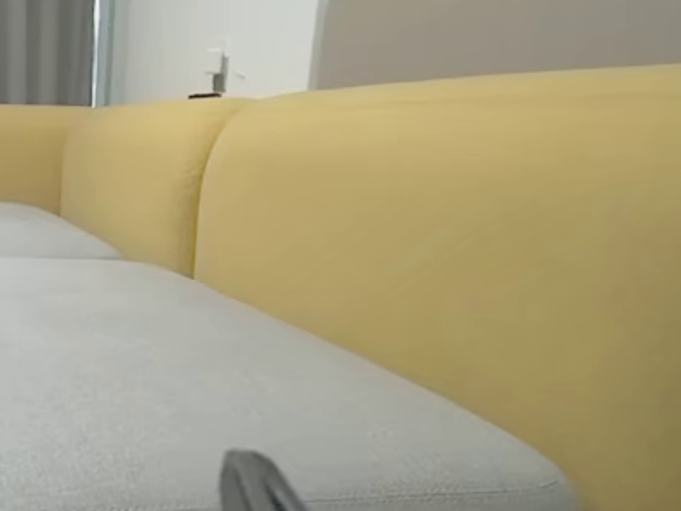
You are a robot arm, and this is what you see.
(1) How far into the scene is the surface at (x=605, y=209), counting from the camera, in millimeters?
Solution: I'd estimate 883 millimeters.
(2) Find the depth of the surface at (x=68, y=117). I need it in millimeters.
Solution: About 2880 millimeters from the camera.
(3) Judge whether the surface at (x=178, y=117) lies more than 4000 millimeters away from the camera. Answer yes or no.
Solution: No.
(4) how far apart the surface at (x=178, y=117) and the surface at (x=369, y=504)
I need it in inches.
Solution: I'd say 55.5 inches.
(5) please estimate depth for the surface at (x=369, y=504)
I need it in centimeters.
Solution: About 67.2 centimeters from the camera.
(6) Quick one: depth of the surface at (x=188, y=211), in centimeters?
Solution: The surface at (x=188, y=211) sits about 178.2 centimeters away.
